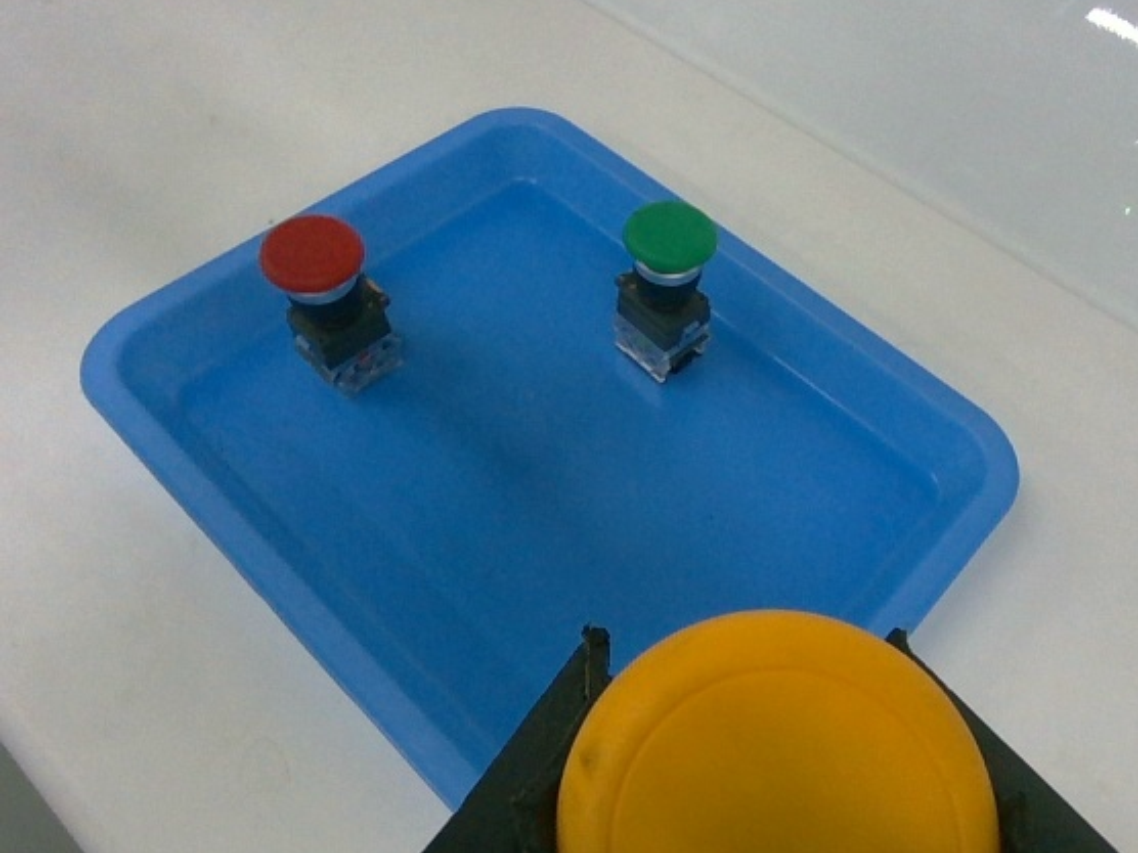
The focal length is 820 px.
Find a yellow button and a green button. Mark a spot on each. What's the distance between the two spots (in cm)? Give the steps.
Yellow button: pixel (774, 792), depth ≈ 7.0 cm
Green button: pixel (670, 238), depth ≈ 32.5 cm
Gap across the image ≈ 12.3 cm
Depth gap = 32.5 − 7.0 = 25.5 cm
Total distance = √(gap across the image² + depth gap²) = √(12.3² + 25.5²) = 28.3 cm
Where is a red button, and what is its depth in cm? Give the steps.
Pixel: (312, 254)
Edge pixels: (260, 254), (363, 254)
Size in the image = 363 − 260 = 103 px
Actual size ≈ 3.8 cm
Distance = focal length × actual size ÷ size in the image = 820 × 3.8 ÷ 103 = 30.3 cm
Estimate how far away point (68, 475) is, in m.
0.335
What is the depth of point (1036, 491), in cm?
37.0
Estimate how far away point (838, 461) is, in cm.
36.7
